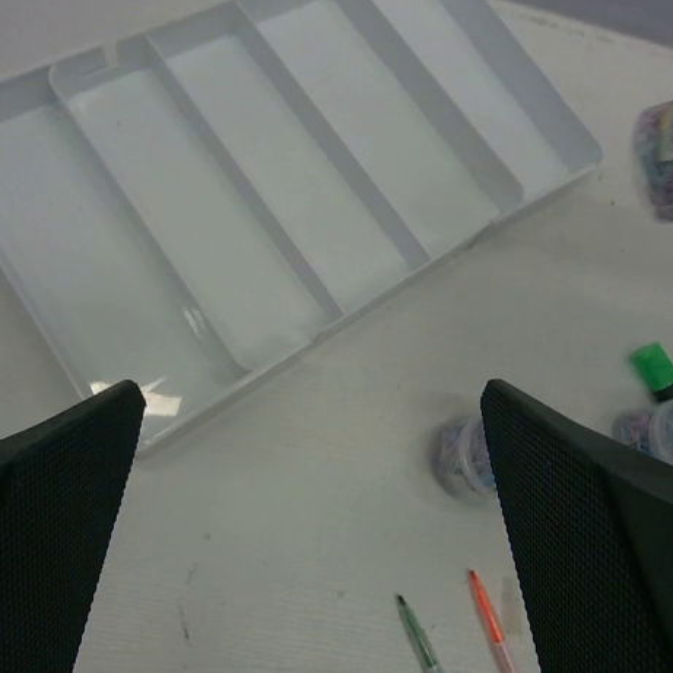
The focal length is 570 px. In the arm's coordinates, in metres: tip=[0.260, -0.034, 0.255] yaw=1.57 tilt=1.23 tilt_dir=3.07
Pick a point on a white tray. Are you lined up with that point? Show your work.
White tray: pixel (196, 191)
Where the gripper would land if lowered straight down: (246, 503)
Error right in the picture ≈ -0.050 m
Error up in the picture ≈ 0.220 m
Picture right, in the arm's axes = (cos(yaw), sin(yaw)) = (cos(1.57), sin(1.57)) = (0.001, 1.000)
Picture up, in the arm's axes = (-sin(yaw), cos(yaw)) = (-1.000, 0.001)
Move = error right × picture right + error up × picture up = -0.050 × (0.001, 1.000) + 0.220 × (-1.000, 0.001) = (-0.220, -0.050) m
New position = tip + move = (0.260, -0.034) + (-0.220, -0.050) = (0.040, -0.084) m
Distance to move = √((-0.220)² + (-0.050)²) = 0.226 m
Lined up (within 0.02 m)? 0.226 ≥ 0.02, so no
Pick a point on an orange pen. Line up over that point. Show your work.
Orange pen: pixel (497, 637)
Where the gripper would land if lowered straight down: (246, 503)
Error right in the picture ≈ 0.167 m
Error up in the picture ≈ -0.083 m
Picture right, in the arm's axes = (cos(yaw), sin(yaw)) = (cos(1.57), sin(1.57)) = (0.001, 1.000)
Picture up, in the arm's axes = (-sin(yaw), cos(yaw)) = (-1.000, 0.001)
Move = error right × picture right + error up × picture up = 0.167 × (0.001, 1.000) + (-0.083) × (-1.000, 0.001) = (0.083, 0.167) m
New position = tip + move = (0.260, -0.034) + (0.083, 0.167) = (0.343, 0.133) m
Distance to move = √(0.083² + 0.167²) = 0.186 m
Lined up before the move (within 0.02 m)? 0.186 ≥ 0.02, so no
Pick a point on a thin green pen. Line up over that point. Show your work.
Thin green pen: pixel (412, 625)
Where the gripper would land if lowered straight down: (246, 503)
Error right in the picture ≈ 0.110 m
Error up in the picture ≈ -0.075 m
Picture right, in the arm's axes = (cos(yaw), sin(yaw)) = (cos(1.57), sin(1.57)) = (0.001, 1.000)
Picture up, in the arm's axes = (-sin(yaw), cos(yaw)) = (-1.000, 0.001)
Move = error right × picture right + error up × picture up = 0.110 × (0.001, 1.000) + (-0.075) × (-1.000, 0.001) = (0.075, 0.110) m
New position = tip + move = (0.260, -0.034) + (0.075, 0.110) = (0.335, 0.076) m
Distance to move = √(0.075² + 0.110²) = 0.133 m
Lined up before the move (within 0.02 m)? 0.133 ≥ 0.02, so no
